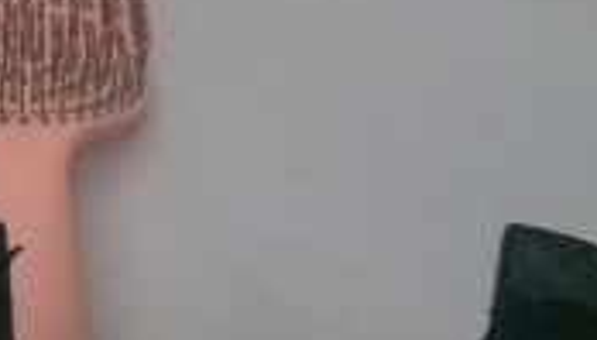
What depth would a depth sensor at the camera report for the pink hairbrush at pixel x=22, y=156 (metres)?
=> Around 0.168 m.
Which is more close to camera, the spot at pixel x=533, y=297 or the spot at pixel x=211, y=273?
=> Should be the spot at pixel x=533, y=297.
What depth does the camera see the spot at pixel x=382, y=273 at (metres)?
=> About 0.200 m from the camera.
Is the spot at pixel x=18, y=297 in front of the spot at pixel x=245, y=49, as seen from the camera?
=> yes
